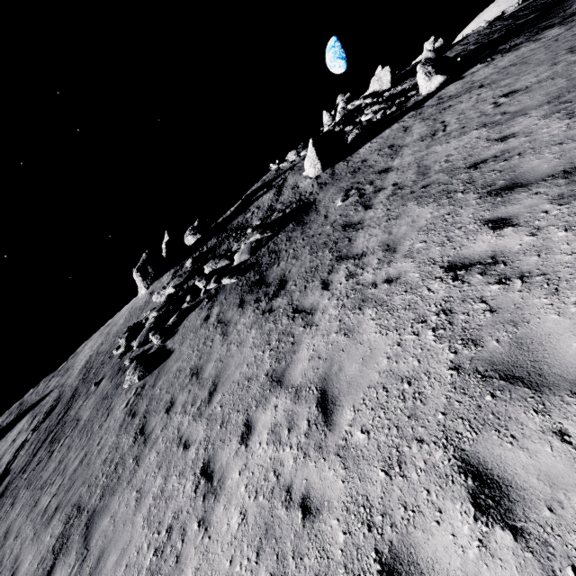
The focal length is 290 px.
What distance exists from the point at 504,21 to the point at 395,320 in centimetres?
3738

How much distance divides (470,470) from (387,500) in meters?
0.86

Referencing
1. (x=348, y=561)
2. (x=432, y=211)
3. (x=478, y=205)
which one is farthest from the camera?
(x=432, y=211)

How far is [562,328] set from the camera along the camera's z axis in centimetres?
295

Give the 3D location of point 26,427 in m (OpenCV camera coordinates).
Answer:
(-14.71, 7.87, 16.20)

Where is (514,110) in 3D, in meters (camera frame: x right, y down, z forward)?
(6.44, -5.06, 8.20)

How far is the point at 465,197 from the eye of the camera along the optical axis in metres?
6.24

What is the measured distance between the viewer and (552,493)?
214 cm

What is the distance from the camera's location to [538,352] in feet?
9.64

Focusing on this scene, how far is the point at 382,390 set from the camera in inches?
156

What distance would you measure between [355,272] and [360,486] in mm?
4929

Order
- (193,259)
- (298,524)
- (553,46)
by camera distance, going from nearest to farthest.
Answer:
(298,524)
(553,46)
(193,259)

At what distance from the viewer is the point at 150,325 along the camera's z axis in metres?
14.8

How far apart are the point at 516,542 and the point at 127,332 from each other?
17438 millimetres

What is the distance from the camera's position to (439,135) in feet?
36.4

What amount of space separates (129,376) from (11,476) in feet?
23.8

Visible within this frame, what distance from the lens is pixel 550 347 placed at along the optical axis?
2.89m

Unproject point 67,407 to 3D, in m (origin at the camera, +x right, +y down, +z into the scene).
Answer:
(-11.19, 6.07, 14.65)

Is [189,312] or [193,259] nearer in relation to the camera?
[189,312]

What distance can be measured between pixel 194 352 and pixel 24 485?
8.49 meters

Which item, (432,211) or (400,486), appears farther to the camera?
(432,211)

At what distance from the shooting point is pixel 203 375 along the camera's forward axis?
8695 mm
